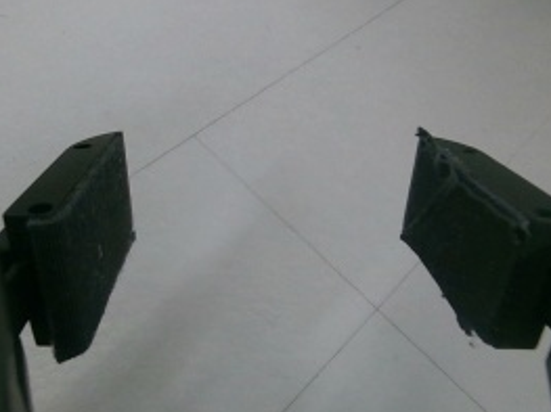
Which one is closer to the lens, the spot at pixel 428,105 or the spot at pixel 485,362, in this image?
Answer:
spot at pixel 485,362
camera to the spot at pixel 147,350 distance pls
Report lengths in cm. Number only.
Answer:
13.4
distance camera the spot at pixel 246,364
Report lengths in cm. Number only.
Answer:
13.8
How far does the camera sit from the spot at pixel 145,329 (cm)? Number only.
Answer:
13.7
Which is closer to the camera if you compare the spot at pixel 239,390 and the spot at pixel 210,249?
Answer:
spot at pixel 239,390
